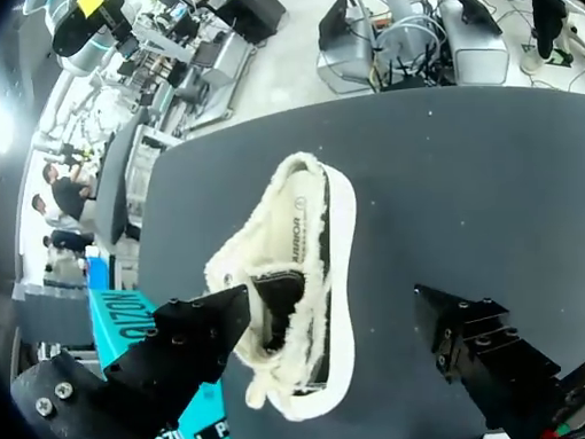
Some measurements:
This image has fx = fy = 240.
**For pixel <357, 17> and pixel <303, 147>, whose distance to the camera is larger? Return JSON.**
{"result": "pixel <357, 17>"}

**For pixel <156, 214> and pixel <285, 138>, whose distance to the camera is larger? Return JSON.**
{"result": "pixel <156, 214>"}

**For pixel <403, 290> and pixel <186, 313>, whose distance to the camera is larger? Return JSON.**
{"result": "pixel <403, 290>"}

**Tell me the distance between the camera and pixel <176, 248>. Give it in cm. A rough figure will do. Return JSON.**
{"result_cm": 43}

**How far is pixel <357, 17> located from pixel <156, 214>? Give it in cm. A rough figure will do. Return JSON.**
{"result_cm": 109}

**Pixel <176, 248> and pixel <403, 290>: distance? Give it in cm. A rough figure will do. Return JSON.**
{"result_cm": 40}

